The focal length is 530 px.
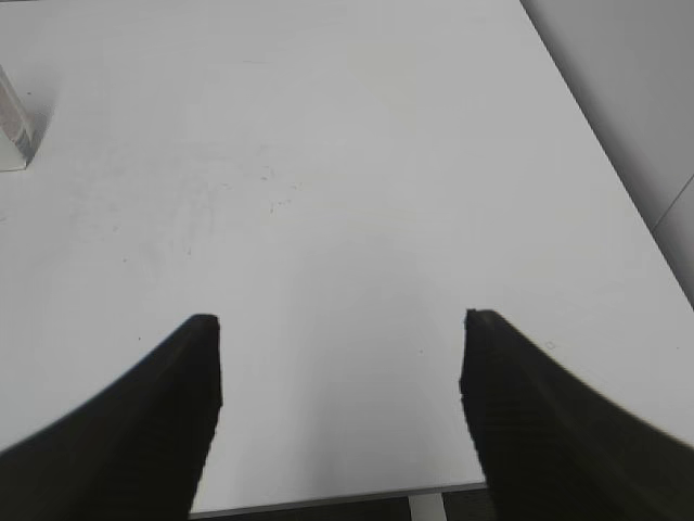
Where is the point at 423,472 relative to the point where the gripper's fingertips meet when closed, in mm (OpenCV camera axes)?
(46, 117, 207)

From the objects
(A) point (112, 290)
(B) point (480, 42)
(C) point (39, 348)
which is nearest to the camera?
(C) point (39, 348)

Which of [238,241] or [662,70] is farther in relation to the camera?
[662,70]

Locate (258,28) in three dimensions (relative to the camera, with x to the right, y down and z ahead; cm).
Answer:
(-10.5, -24.5, 61.9)

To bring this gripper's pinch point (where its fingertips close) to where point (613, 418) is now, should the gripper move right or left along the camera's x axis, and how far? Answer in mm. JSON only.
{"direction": "right", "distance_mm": 39}

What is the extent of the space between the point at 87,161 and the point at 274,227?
0.192 metres

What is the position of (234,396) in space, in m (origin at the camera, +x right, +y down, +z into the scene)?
(-0.076, 0.104, 0.356)

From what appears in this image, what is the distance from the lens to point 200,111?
0.532m

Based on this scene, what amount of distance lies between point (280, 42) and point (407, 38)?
0.473 ft

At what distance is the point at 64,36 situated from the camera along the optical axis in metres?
0.606

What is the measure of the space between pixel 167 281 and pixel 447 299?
0.215m

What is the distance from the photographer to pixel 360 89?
55.5cm

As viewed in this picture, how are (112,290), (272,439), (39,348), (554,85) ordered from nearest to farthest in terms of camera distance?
(272,439) < (39,348) < (112,290) < (554,85)

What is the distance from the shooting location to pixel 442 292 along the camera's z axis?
1.333ft

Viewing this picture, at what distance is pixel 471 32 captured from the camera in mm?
618

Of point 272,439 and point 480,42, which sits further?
point 480,42

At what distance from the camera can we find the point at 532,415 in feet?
0.274

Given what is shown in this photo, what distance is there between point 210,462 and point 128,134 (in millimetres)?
324

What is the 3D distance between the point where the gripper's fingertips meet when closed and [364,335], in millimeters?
266

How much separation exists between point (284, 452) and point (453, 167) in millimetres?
285

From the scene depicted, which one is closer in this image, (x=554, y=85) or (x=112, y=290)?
(x=112, y=290)

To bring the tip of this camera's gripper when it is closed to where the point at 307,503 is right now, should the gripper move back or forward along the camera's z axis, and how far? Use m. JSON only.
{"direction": "forward", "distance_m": 0.198}

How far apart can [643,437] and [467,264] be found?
35.4 cm

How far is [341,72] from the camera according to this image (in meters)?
0.572

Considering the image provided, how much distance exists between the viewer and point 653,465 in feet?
0.213

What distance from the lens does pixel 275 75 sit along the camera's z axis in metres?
0.568

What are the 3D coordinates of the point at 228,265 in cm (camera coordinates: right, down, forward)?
(-9.6, 1.9, 42.0)
